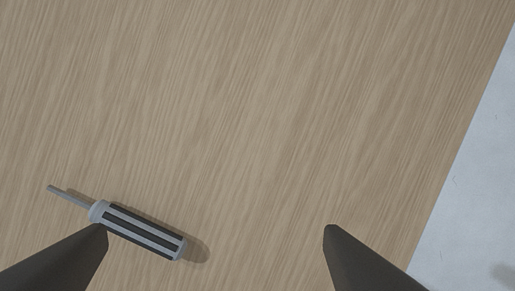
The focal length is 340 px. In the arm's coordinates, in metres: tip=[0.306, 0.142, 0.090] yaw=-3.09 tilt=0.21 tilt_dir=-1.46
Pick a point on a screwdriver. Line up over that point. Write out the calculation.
Screwdriver: at (130, 226)
Spot straight below the gripper: (234, 170)
Gap right in the image ≈ -0.068 m
Gap up in the image ≈ -0.036 m
Image right, in the arm's axes = (cos(yaw), sin(yaw)) = (cos(-3.09), sin(-3.09)) = (-0.999, -0.052)
Image up, in the arm's axes = (-sin(yaw), cos(yaw)) = (0.052, -0.999)
Move = gap right · image right + gap up · image up = -0.068 · (-0.999, -0.052) + (-0.036) · (0.052, -0.999) = (0.066, 0.039) m
New position = tip + move = (0.306, 0.142) + (0.066, 0.039) = (0.372, 0.181) m
Distance to move = √(0.066² + 0.039²) = 0.077 m
Lined up before moving (within 0.02 m)? 0.077 ≥ 0.02, so no
